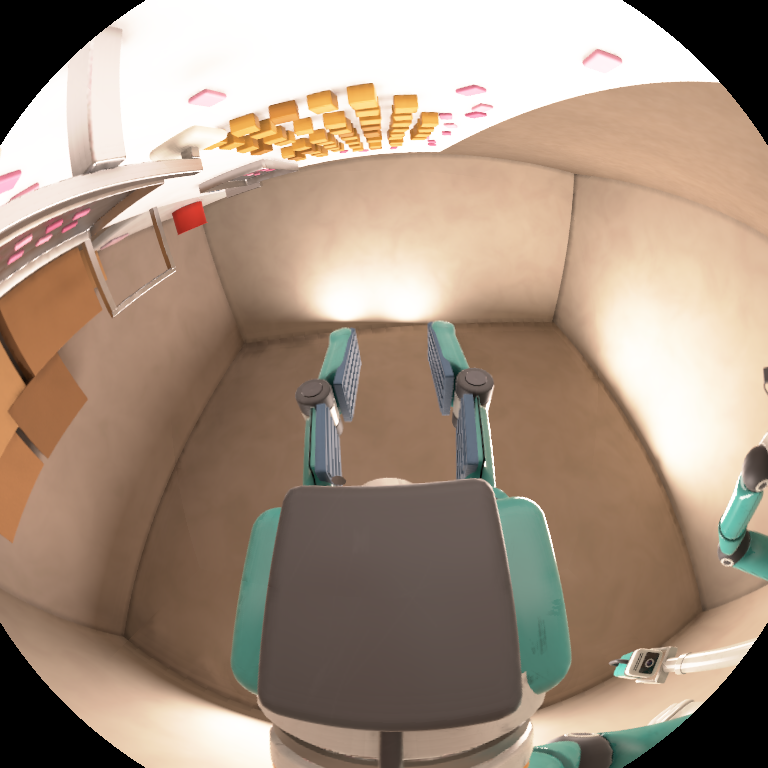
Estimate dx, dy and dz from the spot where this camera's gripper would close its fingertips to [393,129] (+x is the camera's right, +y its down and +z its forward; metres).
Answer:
(0.025, -0.777, 0.448)

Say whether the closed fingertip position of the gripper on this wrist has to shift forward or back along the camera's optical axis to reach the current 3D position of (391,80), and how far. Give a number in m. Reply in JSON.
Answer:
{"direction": "forward", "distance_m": 0.145}

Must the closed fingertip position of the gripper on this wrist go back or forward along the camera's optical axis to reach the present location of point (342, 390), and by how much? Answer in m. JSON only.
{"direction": "back", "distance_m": 0.026}

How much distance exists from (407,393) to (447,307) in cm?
125.7

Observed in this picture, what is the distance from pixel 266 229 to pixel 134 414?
2.118m

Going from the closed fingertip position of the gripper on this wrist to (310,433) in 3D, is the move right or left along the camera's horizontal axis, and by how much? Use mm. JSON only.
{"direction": "left", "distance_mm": 30}

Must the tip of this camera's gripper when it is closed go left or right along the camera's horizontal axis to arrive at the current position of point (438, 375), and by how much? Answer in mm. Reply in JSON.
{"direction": "right", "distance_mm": 19}

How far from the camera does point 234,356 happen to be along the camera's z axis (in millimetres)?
2991

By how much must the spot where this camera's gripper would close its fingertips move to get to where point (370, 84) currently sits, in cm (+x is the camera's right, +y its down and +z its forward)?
(-3.0, -55.4, 15.2)

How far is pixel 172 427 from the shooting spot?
1.875m

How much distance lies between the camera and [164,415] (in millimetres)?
1790

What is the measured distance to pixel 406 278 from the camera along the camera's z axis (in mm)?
2707

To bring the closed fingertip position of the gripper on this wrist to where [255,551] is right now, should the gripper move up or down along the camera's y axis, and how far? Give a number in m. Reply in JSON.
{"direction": "down", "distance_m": 0.049}

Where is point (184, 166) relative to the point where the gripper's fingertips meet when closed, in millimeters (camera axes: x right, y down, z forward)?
(-205, -206, 21)

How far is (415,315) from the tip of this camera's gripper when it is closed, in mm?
2988

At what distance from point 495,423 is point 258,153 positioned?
2100 mm

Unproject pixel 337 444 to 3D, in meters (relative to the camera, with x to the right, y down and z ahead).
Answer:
(-0.019, 0.025, 0.108)

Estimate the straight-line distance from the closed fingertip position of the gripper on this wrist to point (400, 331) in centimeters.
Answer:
294.7

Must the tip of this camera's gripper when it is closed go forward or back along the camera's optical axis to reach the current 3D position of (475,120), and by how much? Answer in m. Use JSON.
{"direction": "forward", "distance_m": 0.404}

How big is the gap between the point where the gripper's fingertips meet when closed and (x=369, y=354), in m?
2.624
